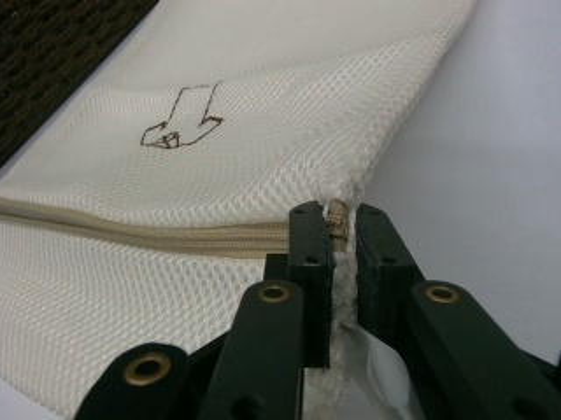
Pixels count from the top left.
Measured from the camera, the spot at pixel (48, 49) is 318 mm away.
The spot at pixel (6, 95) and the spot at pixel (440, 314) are 352 mm apart.
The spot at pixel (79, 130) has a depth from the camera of 294 mm.
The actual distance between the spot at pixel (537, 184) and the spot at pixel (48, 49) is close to 359 mm.
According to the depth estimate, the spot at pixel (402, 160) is 176 mm from the camera.
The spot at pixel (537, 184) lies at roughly 148 mm from the camera.
